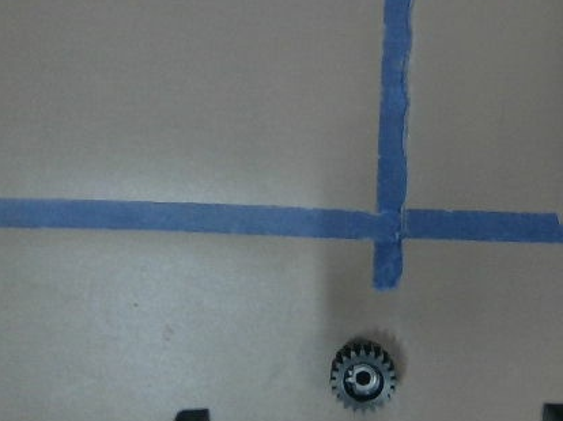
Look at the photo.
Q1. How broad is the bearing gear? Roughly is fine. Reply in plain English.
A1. The bearing gear is approximately 2 centimeters in width.

